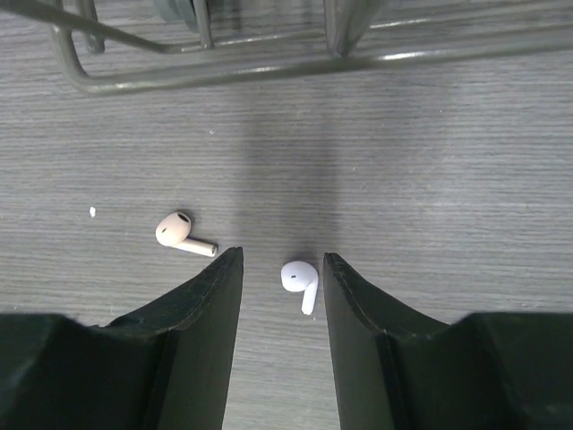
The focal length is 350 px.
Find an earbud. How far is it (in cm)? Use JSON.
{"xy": [299, 277], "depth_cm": 17.2}
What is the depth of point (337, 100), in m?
0.157
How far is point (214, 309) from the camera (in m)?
0.094
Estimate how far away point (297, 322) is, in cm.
19.4
